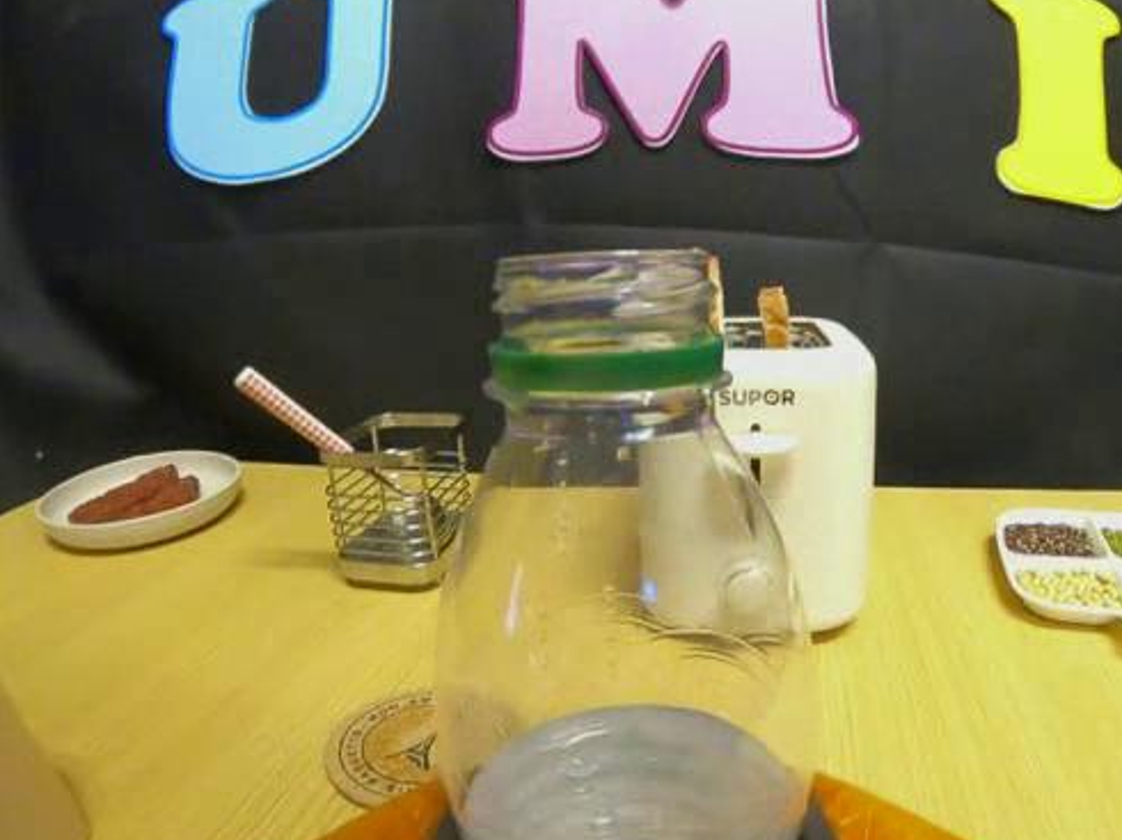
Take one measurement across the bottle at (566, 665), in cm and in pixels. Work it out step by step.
True size ~ 5.1 cm
Edge pixels: (435, 670), (803, 656)
Size in pixels = sqrt((803 - 435)**2 + (670 - 656)**2) = 368 px
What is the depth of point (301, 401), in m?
0.757
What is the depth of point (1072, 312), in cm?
64.0
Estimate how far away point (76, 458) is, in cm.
83.9
